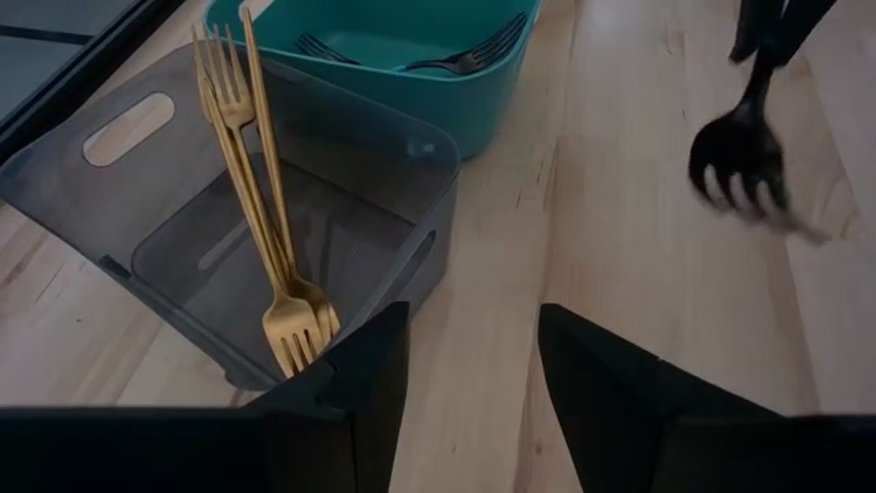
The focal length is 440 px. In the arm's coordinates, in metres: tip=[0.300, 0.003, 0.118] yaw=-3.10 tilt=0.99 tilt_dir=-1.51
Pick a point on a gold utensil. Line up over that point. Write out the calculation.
Gold utensil: pixel (303, 286)
Where the gripper would land: (472, 444)
Error right in the image ~ -0.080 m
Error up in the image ~ 0.063 m
Image right, in the arm's axes = (cos(yaw), sin(yaw)) = (cos(-3.10), sin(-3.10)) = (-0.999, -0.042)
Image up, in the arm's axes = (-sin(yaw), cos(yaw)) = (0.042, -0.999)
Move = error right * image right + error up * image up = -0.080 * (-0.999, -0.042) + 0.063 * (0.042, -0.999) = (0.083, -0.060) m
Goal = tip + move = (0.300, 0.003) + (0.083, -0.060) = (0.383, -0.057) m
Length of the move = sqrt(0.083**2 + (-0.060)**2) = 0.102 m
Lined up before the move (within 0.02 m)? 0.102 >= 0.02, so no
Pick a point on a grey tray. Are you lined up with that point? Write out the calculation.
Grey tray: pixel (144, 211)
Where the gripper would land: (472, 444)
Error right in the image ~ -0.196 m
Error up in the image ~ 0.129 m
Image right, in the arm's axes = (cos(yaw), sin(yaw)) = (cos(-3.10), sin(-3.10)) = (-0.999, -0.042)
Image up, in the arm's axes = (-sin(yaw), cos(yaw)) = (0.042, -0.999)
Move = error right * image right + error up * image up = -0.196 * (-0.999, -0.042) + 0.129 * (0.042, -0.999) = (0.201, -0.121) m
Goal = tip + move = (0.300, 0.003) + (0.201, -0.121) = (0.501, -0.118) m
Length of the move = sqrt(0.201**2 + (-0.121)**2) = 0.235 m
Lined up (within 0.02 m)? 0.235 >= 0.02, so no
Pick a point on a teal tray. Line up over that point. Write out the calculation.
Teal tray: pixel (388, 33)
Where the gripper would land: (472, 444)
Error right in the image ~ -0.059 m
Error up in the image ~ 0.313 m
Image right, in the arm's axes = (cos(yaw), sin(yaw)) = (cos(-3.10), sin(-3.10)) = (-0.999, -0.042)
Image up, in the arm's axes = (-sin(yaw), cos(yaw)) = (0.042, -0.999)
Move = error right * image right + error up * image up = -0.059 * (-0.999, -0.042) + 0.313 * (0.042, -0.999) = (0.072, -0.310) m
Goal = tip + move = (0.300, 0.003) + (0.072, -0.310) = (0.372, -0.307) m
Length of the move = sqrt(0.072**2 + (-0.310)**2) = 0.318 m
Lined up before the move (within 0.02 m)? 0.318 >= 0.02, so no
